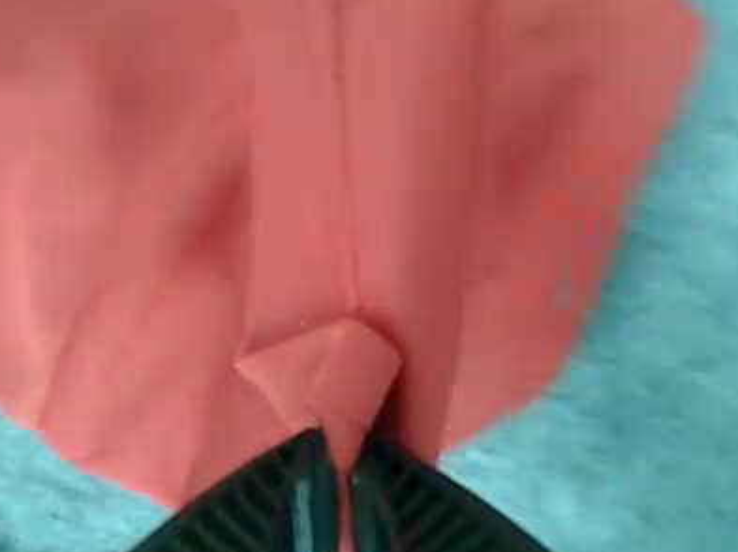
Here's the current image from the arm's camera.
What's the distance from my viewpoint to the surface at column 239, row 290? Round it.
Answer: 19 centimeters
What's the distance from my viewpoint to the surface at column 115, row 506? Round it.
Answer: 22 centimeters
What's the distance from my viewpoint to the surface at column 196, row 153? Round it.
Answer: 18 centimeters
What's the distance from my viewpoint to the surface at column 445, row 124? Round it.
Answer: 17 centimeters
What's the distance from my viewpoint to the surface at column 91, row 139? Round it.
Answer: 18 centimeters
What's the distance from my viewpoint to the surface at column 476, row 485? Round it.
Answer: 22 centimeters
